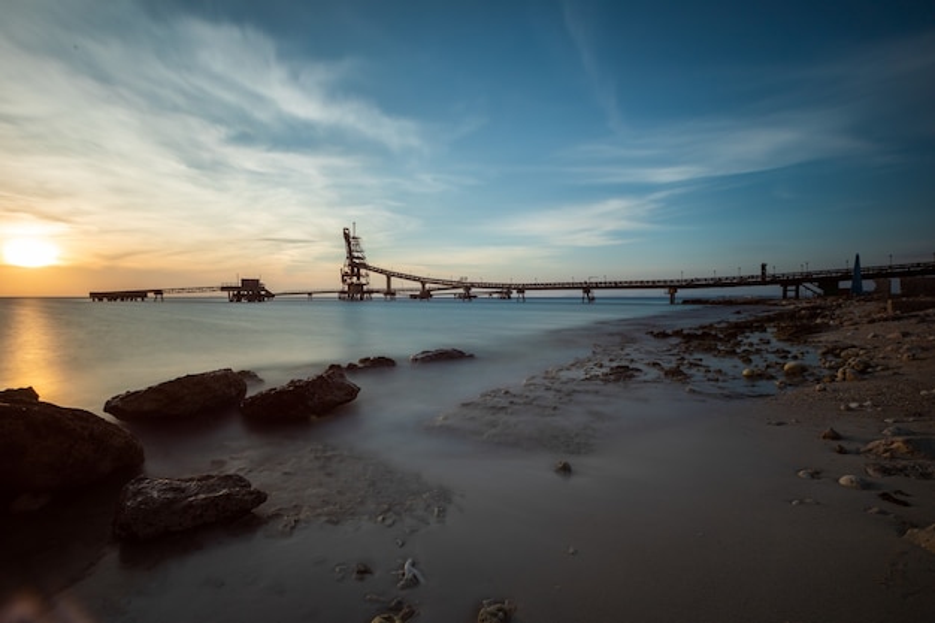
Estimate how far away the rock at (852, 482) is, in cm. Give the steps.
Edges: (837, 479), (867, 483)
Real size ≈ 25.8 cm
Size in the image = sqrt((867 - 837)^2 + (483 - 479)^2) = 30 px
Focal length ≈ 400 px
Depth = focal length * real size / size in the image = 400 * 25.8 / 30 = 344.0 cm
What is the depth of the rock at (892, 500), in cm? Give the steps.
Edges: (878, 493), (911, 504)
Real size ≈ 27.8 cm
Size in the image = sqrt((911 - 878)^2 + (504 - 493)^2) = 35 px
Depth = focal length * real size / size in the image = 400 * 27.8 / 35 = 317.7 cm
